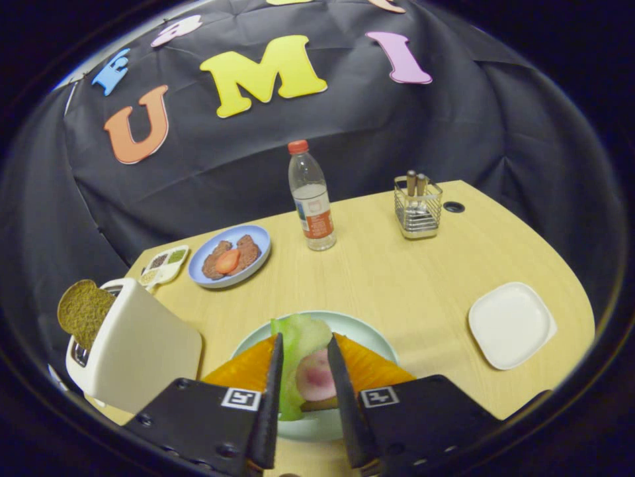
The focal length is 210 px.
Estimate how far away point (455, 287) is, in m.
0.26
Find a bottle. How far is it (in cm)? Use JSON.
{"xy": [307, 183], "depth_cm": 34.0}
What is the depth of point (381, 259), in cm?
36.3
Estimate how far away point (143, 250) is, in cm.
71.4
